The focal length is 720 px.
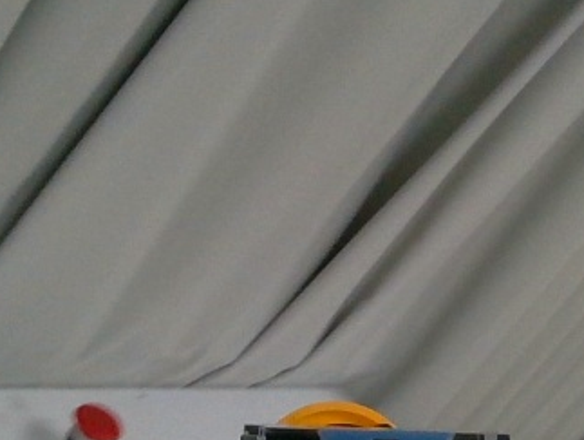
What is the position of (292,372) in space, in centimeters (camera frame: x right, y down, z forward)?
(0.0, 18.4, 86.0)

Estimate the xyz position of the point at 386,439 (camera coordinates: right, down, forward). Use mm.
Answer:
(12, 28, 88)

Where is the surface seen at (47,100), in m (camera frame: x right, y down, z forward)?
(-0.138, -0.066, 0.417)

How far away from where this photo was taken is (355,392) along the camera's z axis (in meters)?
0.991

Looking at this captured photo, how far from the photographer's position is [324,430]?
0.090 metres

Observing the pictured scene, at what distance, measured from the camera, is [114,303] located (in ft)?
1.940

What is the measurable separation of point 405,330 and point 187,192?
483 millimetres

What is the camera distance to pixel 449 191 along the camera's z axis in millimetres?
791

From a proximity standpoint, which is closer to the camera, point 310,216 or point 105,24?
point 105,24

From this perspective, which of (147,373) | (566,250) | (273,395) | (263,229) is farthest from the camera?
(566,250)

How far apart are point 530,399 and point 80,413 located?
0.988m

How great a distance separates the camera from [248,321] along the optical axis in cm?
73.2

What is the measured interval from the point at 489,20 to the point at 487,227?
0.319 metres

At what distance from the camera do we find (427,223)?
0.805 m

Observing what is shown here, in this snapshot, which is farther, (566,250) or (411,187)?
(566,250)

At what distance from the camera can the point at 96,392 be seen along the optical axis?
66.7 cm

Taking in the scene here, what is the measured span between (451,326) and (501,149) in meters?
0.297

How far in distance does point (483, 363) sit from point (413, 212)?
0.346 m

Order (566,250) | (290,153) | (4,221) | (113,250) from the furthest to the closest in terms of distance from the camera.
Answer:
(566,250) > (290,153) > (113,250) > (4,221)

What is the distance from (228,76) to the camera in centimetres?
49.9

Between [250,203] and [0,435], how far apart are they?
0.892 ft

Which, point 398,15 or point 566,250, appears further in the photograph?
point 566,250

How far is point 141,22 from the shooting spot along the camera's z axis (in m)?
0.426
